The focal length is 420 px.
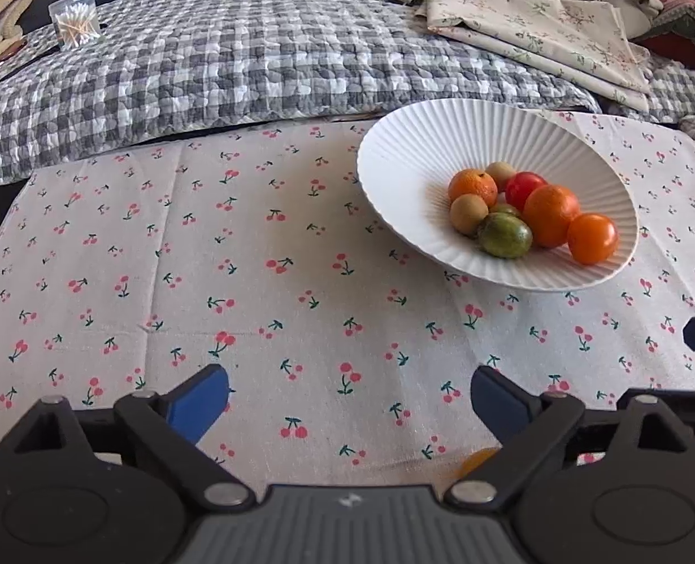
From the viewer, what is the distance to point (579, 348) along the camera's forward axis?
23.6 cm

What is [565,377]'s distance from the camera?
8.82 inches

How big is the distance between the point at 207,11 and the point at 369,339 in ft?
1.70

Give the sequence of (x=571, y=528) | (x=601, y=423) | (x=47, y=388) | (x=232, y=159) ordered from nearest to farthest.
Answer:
(x=571, y=528) → (x=601, y=423) → (x=47, y=388) → (x=232, y=159)

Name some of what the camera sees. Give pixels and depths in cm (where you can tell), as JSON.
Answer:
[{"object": "red tomato", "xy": [524, 188], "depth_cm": 28.1}, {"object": "cotton swab packet", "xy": [74, 17], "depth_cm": 40.7}, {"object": "white ribbed bowl", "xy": [405, 156], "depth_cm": 31.1}, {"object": "small orange fruit", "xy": [477, 459]}, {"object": "orange tomato", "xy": [591, 237], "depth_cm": 22.7}, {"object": "green fruit", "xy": [504, 236], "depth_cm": 24.3}]

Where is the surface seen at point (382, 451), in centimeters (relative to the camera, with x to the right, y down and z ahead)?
(1.8, 8.7, 20.2)

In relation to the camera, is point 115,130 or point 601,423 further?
point 115,130

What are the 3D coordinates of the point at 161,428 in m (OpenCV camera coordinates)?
(-0.039, 0.031, 0.079)

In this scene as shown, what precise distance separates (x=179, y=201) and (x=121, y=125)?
5.30 inches

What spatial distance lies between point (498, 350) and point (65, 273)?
309 mm

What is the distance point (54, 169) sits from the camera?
13.91 inches

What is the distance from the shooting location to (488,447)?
0.20 meters

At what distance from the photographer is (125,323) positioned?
0.805 feet

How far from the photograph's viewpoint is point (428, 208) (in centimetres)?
28.8

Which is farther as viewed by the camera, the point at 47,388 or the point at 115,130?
the point at 115,130

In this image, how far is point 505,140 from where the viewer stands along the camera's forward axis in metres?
0.33

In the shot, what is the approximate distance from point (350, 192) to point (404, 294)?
0.337ft

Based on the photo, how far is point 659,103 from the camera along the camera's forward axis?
413mm
